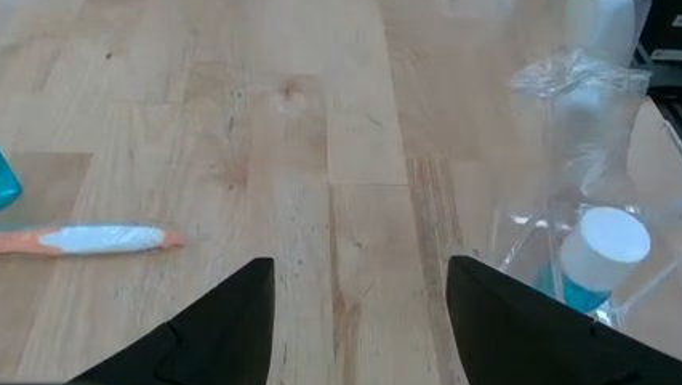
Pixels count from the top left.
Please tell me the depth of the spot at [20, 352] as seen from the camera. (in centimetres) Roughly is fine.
22 centimetres

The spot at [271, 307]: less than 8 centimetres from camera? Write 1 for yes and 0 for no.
0

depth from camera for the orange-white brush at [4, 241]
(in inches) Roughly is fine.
10 inches

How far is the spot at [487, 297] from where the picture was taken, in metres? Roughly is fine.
0.09 metres

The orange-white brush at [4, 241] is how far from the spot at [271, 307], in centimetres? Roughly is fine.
22 centimetres

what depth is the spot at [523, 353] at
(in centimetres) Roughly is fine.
8 centimetres

